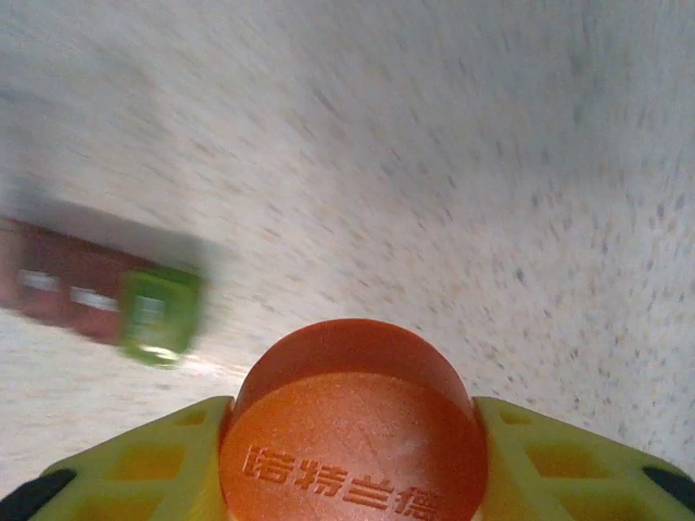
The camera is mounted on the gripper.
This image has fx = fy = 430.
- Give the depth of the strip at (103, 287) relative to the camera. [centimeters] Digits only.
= 18.7
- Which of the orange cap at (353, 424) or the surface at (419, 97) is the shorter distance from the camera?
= orange cap at (353, 424)
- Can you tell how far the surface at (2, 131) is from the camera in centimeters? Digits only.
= 20.7
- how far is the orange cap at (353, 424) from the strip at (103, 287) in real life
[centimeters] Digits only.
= 15.9
